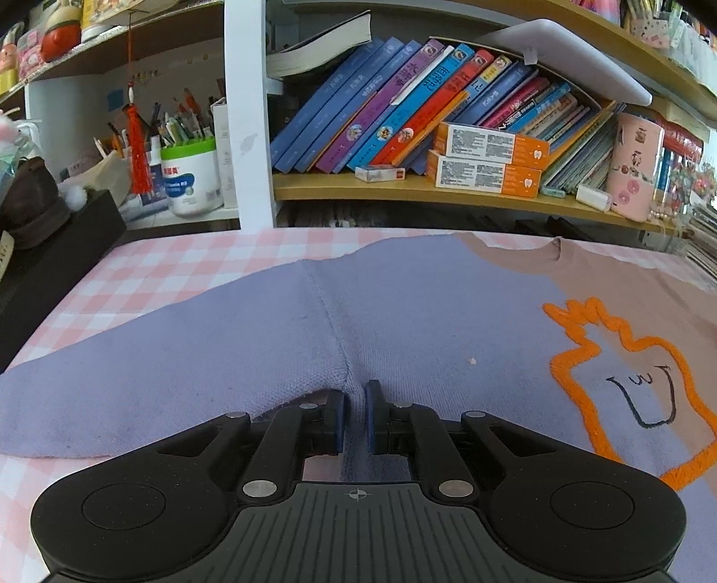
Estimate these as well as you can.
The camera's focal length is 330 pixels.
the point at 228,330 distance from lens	19.1 cm
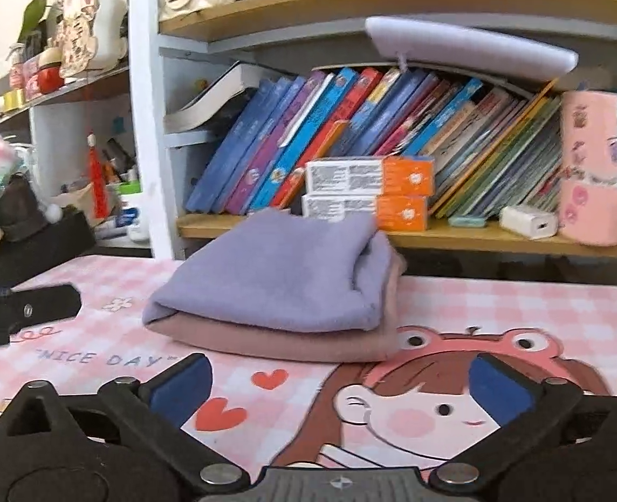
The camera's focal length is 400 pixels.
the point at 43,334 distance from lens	34.5 cm
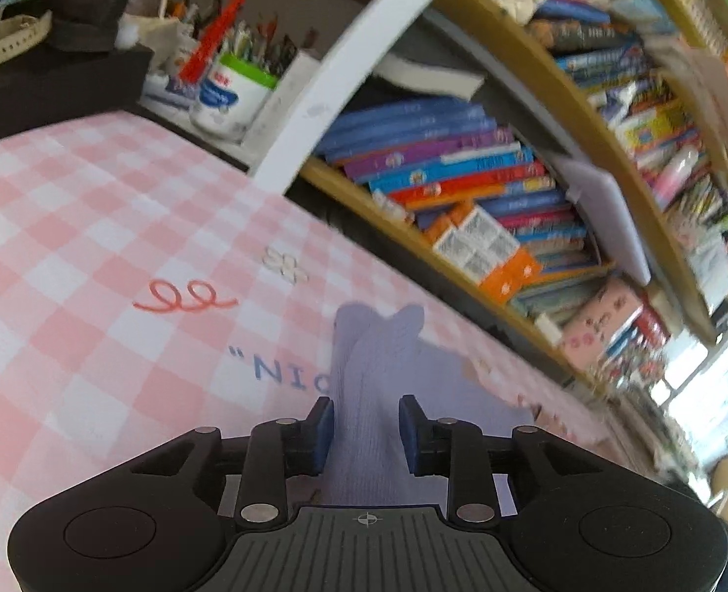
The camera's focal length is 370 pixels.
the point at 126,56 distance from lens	26.6 cm
